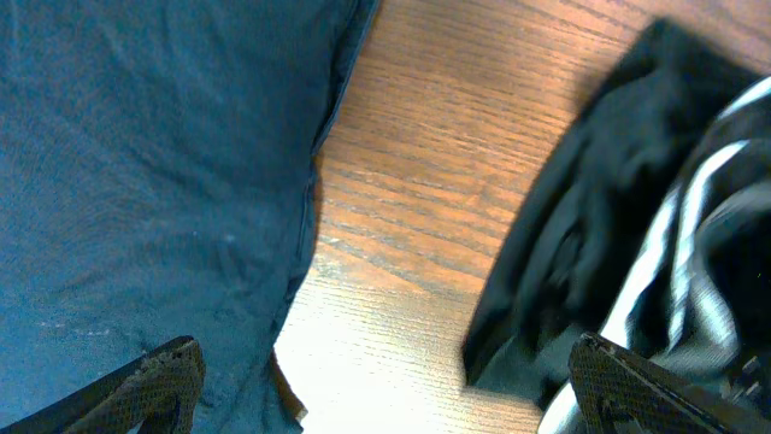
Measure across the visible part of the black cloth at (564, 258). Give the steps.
True size ≈ 27.9 cm
Opposite edges: (483, 387), (702, 42)
Apparent size = √((702 - 483)² + (387 - 42)²) = 409 px
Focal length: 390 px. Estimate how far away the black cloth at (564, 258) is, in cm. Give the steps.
Distance = focal length · true size / apparent size = 390 · 27.9 / 409 = 26.6 cm
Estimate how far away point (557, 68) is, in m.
0.258
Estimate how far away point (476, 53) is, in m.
0.254
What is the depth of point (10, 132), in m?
0.151
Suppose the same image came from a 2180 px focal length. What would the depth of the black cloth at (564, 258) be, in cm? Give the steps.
Distance = focal length · true size / apparent size = 2180 · 27.9 / 409 = 148.7 cm
